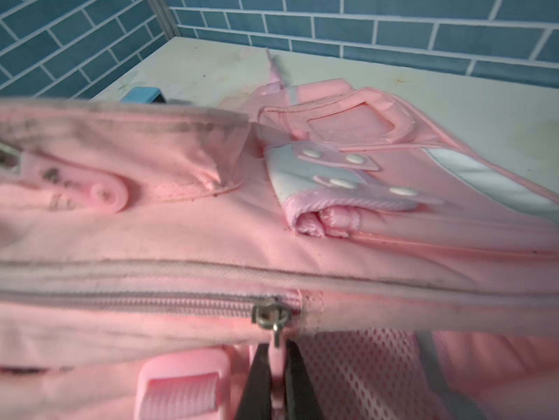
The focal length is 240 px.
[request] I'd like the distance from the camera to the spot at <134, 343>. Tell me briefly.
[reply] Estimated at 3.3 inches.
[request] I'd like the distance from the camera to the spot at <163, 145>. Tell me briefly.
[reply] Estimated at 3.4 inches.
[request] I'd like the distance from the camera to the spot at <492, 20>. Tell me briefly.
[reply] Estimated at 12.7 inches.
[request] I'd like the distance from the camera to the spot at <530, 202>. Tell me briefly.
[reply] Estimated at 8.6 inches.
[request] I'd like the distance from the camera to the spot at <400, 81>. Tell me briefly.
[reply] Estimated at 15.4 inches.
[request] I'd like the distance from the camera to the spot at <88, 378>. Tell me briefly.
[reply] Estimated at 3.8 inches.
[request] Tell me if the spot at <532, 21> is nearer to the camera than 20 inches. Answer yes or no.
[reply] Yes.
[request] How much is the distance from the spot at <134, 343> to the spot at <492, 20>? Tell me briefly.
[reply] ~19.3 inches
